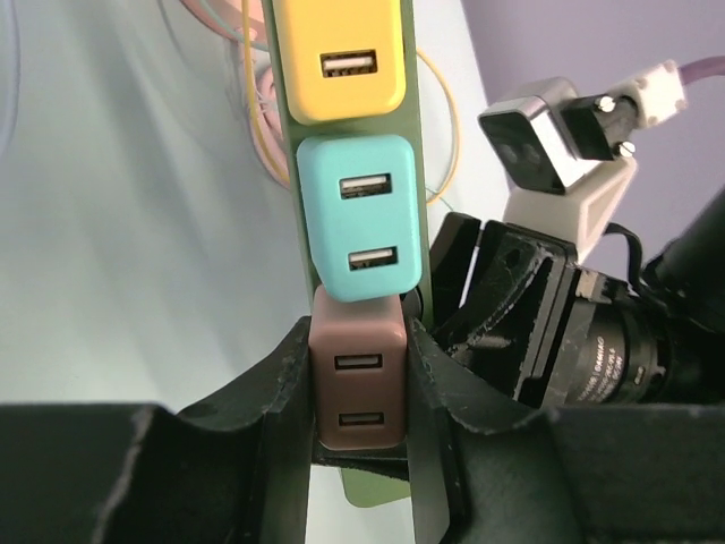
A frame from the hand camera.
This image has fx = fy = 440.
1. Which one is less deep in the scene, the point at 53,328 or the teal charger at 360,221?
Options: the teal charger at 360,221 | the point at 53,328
the teal charger at 360,221
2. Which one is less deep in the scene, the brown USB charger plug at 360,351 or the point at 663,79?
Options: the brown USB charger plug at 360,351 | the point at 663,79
the brown USB charger plug at 360,351
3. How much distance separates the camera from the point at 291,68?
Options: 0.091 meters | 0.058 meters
0.091 meters
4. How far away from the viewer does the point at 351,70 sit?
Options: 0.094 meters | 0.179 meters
0.094 meters
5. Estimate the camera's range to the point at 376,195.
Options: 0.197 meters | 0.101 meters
0.101 meters
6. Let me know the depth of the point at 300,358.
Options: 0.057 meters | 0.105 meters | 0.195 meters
0.105 meters
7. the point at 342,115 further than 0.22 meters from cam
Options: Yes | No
No
